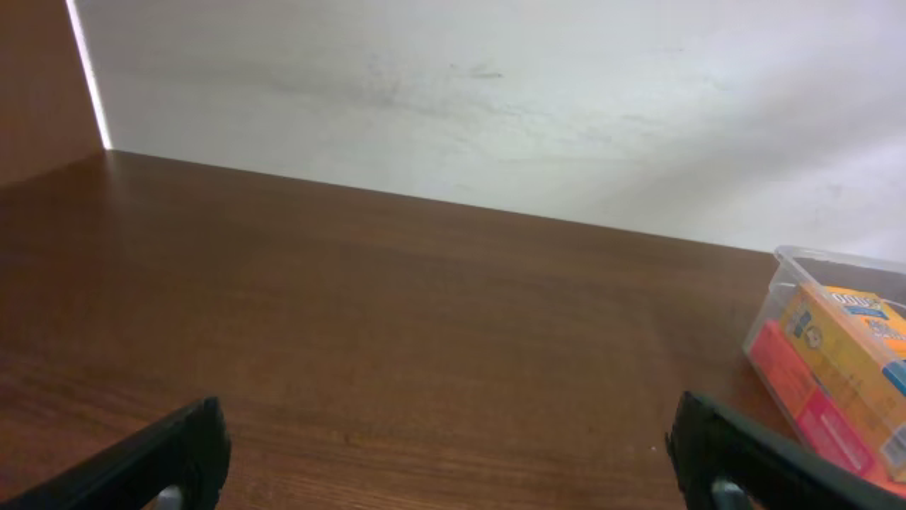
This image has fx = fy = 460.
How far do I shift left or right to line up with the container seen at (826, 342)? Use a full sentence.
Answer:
The TCP must translate sideways to align with the container seen at (826, 342), by 26.5 centimetres to the right.
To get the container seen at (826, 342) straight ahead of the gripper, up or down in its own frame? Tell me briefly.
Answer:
Shift down.
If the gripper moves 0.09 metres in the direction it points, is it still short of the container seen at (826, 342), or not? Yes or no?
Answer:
yes
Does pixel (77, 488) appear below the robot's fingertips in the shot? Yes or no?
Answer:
Yes.
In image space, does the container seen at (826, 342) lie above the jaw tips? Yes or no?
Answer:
Yes.
